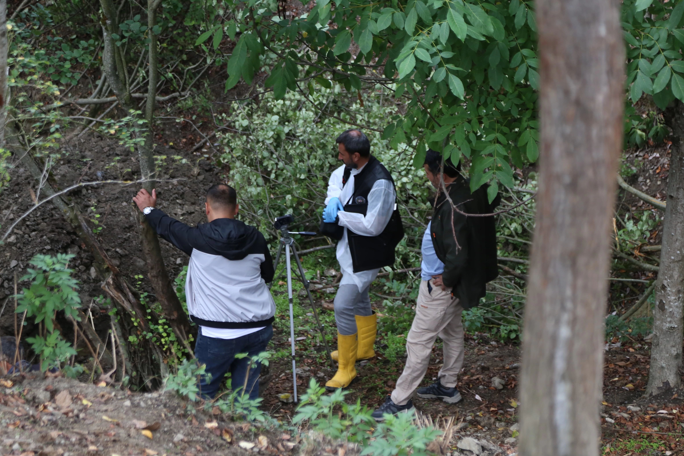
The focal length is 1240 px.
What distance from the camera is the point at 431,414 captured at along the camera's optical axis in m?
10.5

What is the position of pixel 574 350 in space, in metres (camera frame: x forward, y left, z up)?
(2.79, -0.52, -0.27)

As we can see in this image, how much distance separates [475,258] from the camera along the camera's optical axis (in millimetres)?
9722

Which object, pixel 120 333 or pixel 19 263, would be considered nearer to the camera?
pixel 120 333

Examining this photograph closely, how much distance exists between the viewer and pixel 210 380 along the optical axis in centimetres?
845

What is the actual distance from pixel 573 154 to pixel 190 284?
6.51 meters

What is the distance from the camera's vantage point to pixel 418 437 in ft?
19.2

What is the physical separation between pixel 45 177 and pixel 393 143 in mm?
2555

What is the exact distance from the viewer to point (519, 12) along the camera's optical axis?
7087 millimetres

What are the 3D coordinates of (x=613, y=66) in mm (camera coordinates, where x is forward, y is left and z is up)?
(2685, -586, 349)

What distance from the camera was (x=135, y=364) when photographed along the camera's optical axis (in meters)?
9.92

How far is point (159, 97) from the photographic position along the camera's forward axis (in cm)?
1585

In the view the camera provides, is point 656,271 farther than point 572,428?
Yes

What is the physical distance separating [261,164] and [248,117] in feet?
2.79

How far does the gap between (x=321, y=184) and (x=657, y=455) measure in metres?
8.14

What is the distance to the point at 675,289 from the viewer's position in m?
10.2

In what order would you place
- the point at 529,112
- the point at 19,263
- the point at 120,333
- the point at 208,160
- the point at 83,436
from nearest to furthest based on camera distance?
the point at 83,436
the point at 529,112
the point at 120,333
the point at 19,263
the point at 208,160

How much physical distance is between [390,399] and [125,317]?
7.47ft

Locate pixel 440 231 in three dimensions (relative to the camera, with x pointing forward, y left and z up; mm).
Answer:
(9673, -765, -26)

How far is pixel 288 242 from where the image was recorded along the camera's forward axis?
36.1ft

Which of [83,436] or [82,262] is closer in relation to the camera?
[83,436]

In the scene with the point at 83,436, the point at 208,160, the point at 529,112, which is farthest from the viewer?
the point at 208,160

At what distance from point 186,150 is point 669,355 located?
1123 cm
